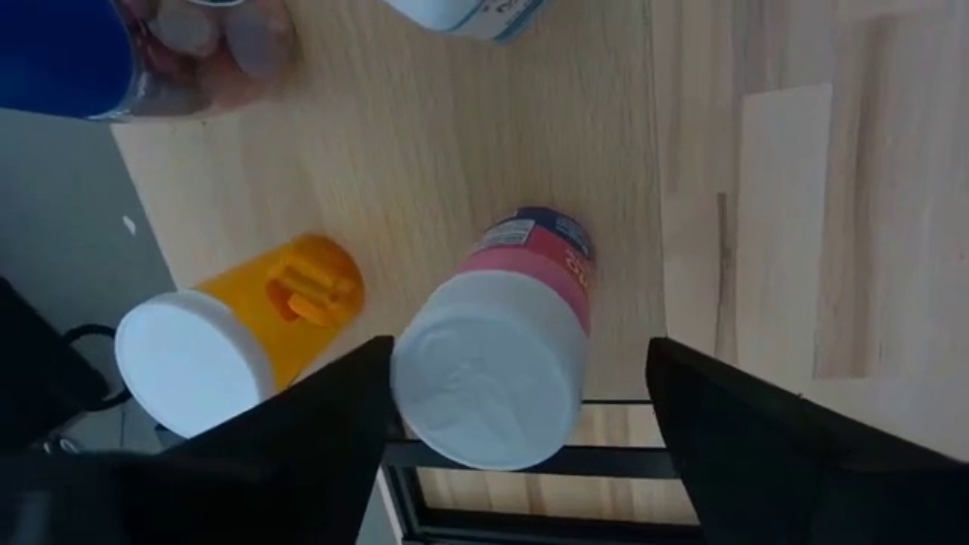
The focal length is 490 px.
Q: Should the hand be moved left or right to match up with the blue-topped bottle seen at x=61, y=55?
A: left
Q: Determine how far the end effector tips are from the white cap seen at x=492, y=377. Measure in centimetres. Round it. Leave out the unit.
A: 2
